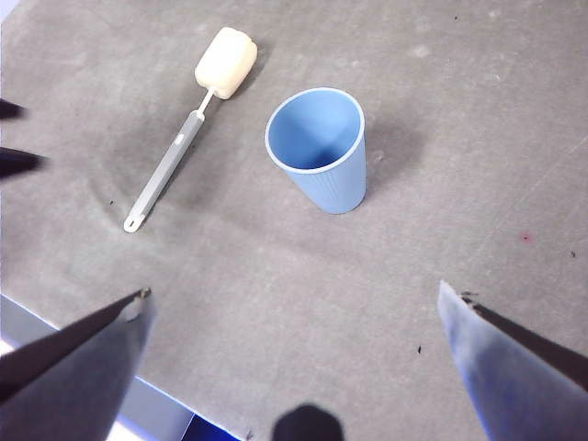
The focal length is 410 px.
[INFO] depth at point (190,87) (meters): 0.554
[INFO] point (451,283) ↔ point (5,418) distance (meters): 0.347
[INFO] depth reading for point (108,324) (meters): 0.101
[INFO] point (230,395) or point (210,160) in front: point (230,395)
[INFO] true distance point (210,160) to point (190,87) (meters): 0.125
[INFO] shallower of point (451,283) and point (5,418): point (5,418)
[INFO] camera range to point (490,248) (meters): 0.367
